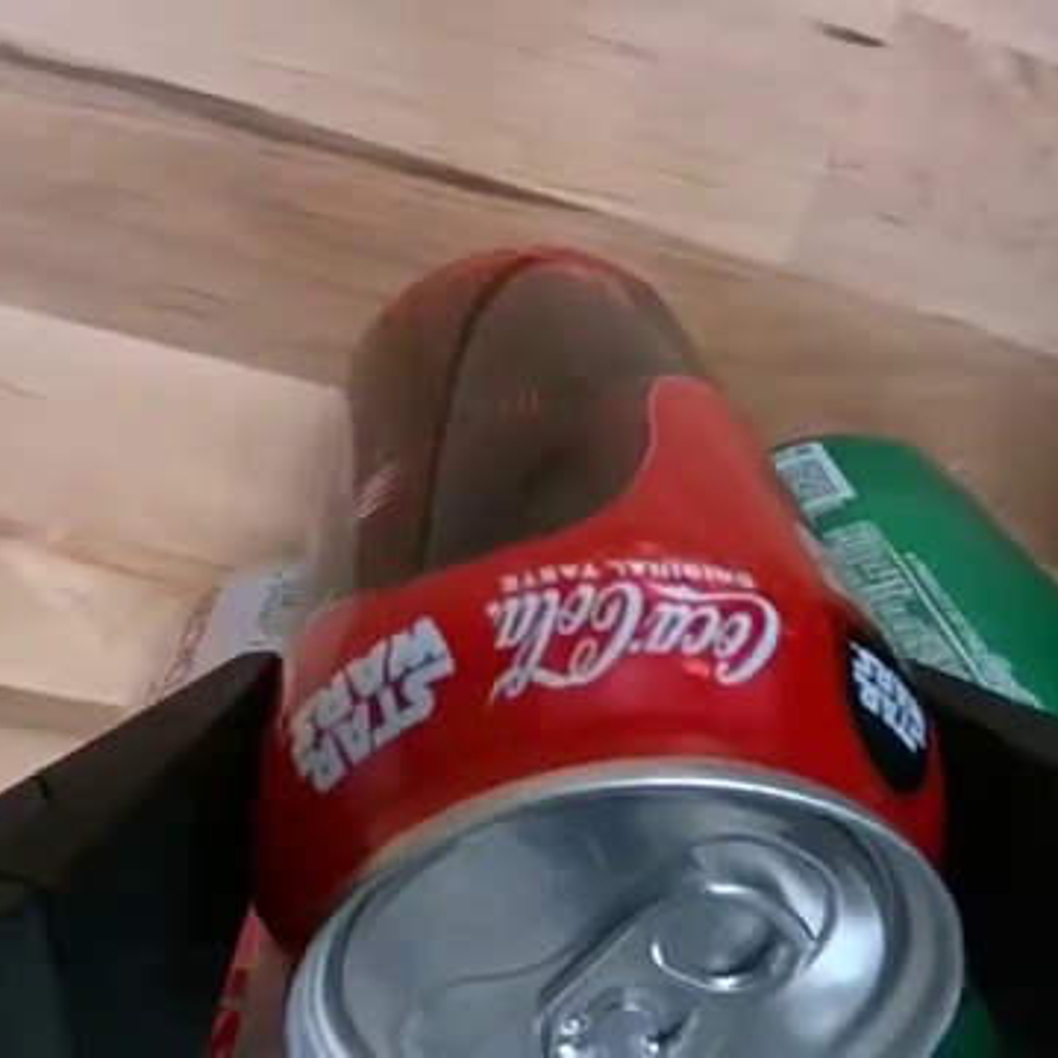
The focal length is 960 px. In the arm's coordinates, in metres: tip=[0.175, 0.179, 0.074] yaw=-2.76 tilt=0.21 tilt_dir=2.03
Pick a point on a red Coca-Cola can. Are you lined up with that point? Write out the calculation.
Red Coca-Cola can: pixel (601, 794)
Where the gripper would land: (604, 689)
Error right in the image ≈ -0.005 m
Error up in the image ≈ 0.022 m, after correcting for the viewing angle (in raw pixels, the point is below the landing spot)
Image right, in the arm's axes = (cos(yaw), sin(yaw)) = (cos(-2.76), sin(-2.76)) = (-0.928, -0.372)
Image up, in the arm's axes = (-sin(yaw), cos(yaw)) = (0.372, -0.928)
Move = error right × image right + error up × image up = -0.005 × (-0.928, -0.372) + 0.022 × (0.372, -0.928) = (0.013, -0.019) m
Goal = tip + move = (0.175, 0.179) + (0.013, -0.019) = (0.188, 0.160) m
Length of the move = √(0.013² + (-0.019)²) = 0.023 m
Lined up (within 0.02 m)? 0.023 ≥ 0.02, so no
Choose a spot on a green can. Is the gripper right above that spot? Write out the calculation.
Green can: pixel (977, 601)
Where the gripper would land: (604, 689)
Error right in the image ≈ 0.057 m
Error up in the image ≈ -0.007 m, after correcting for the viewing angle (in raw pixels, the point is above the landing spot)
Image right, in the arm's axes = (cos(yaw), sin(yaw)) = (cos(-2.76), sin(-2.76)) = (-0.928, -0.372)
Image up, in the arm's axes = (-sin(yaw), cos(yaw)) = (0.372, -0.928)
Move = error right × image right + error up × image up = 0.057 × (-0.928, -0.372) + (-0.007) × (0.372, -0.928) = (-0.056, -0.015) m
Goal = tip + move = (0.175, 0.179) + (-0.056, -0.015) = (0.119, 0.164) m
Length of the move = √((-0.056)² + (-0.015)²) = 0.058 m
Lined up (within 0.02 m)? 0.058 ≥ 0.02, so no
